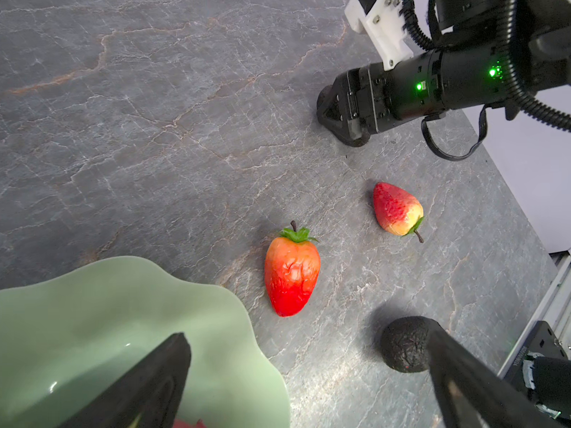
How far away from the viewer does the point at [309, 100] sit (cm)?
35.9
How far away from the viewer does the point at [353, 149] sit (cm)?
35.8
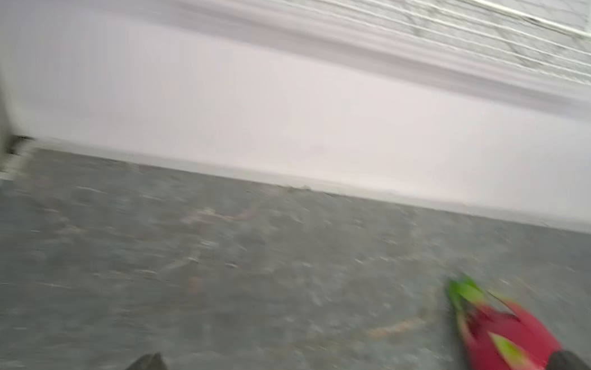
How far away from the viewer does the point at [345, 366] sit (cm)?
37.0
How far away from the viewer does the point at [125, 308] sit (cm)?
38.1
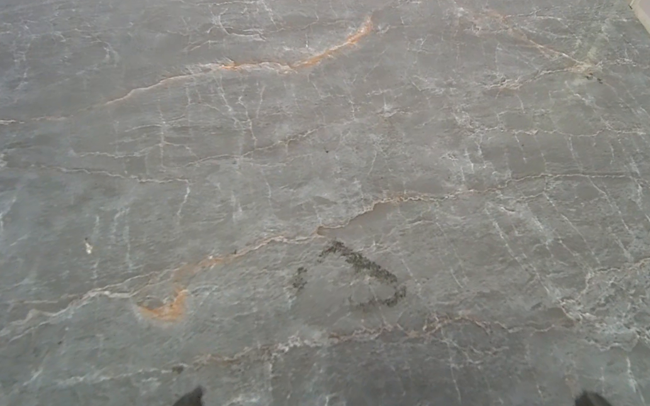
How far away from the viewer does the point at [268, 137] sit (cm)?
23.9
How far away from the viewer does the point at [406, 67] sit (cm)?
27.0
